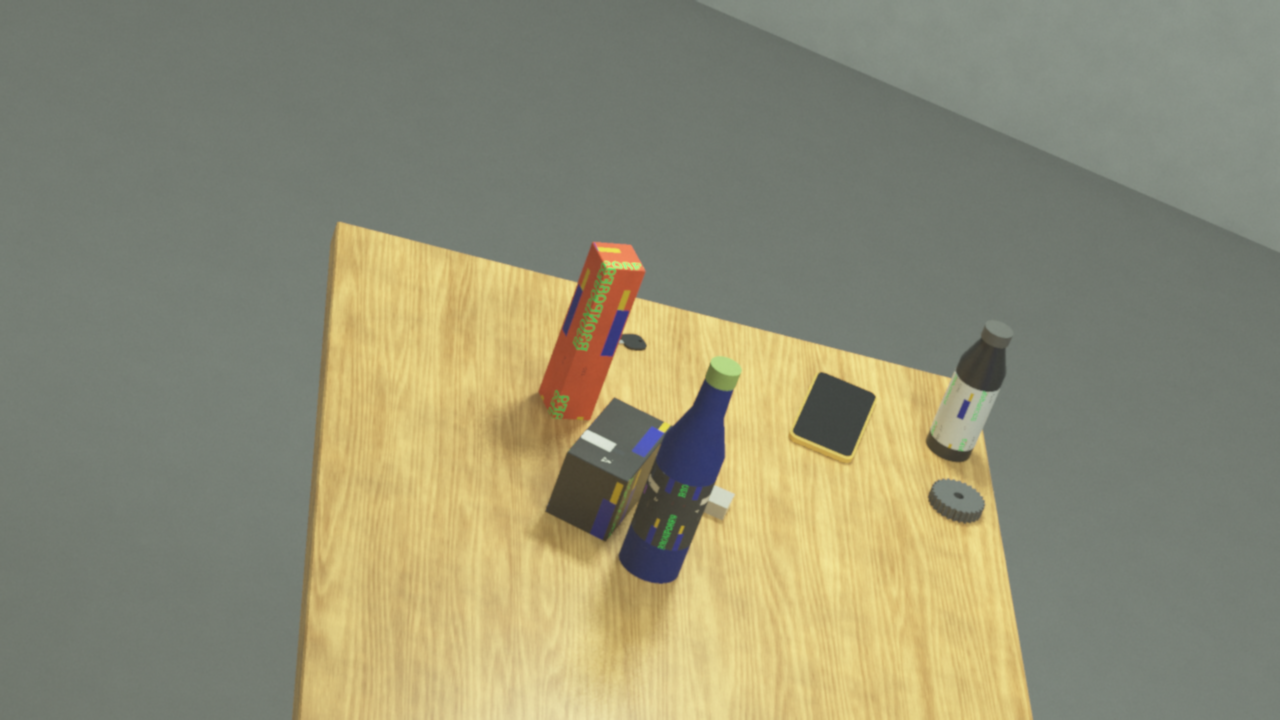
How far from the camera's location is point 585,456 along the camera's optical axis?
3661mm

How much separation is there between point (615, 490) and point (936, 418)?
0.472 m

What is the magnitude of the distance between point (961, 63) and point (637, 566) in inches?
119.55

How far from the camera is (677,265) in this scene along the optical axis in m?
5.893

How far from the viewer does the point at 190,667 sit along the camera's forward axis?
473.9cm

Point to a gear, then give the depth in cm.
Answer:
[956, 500], 391.2 cm

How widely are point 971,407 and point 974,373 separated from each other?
39 millimetres

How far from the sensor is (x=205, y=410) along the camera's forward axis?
5.196m

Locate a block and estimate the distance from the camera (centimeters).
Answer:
(719, 502), 377.4 centimeters

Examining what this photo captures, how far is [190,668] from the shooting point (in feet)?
15.544

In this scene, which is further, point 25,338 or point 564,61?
point 564,61

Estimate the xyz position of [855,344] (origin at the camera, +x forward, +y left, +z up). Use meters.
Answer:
(5.864, -0.322, 0.023)

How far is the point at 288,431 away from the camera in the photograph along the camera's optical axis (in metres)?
5.215

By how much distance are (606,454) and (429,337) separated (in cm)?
29.5

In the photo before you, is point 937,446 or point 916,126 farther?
point 916,126

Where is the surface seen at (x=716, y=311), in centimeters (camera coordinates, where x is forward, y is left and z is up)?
(581.7, -11.3, 7.2)

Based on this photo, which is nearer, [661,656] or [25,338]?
[661,656]

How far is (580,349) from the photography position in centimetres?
378.9

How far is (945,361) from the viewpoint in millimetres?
5905
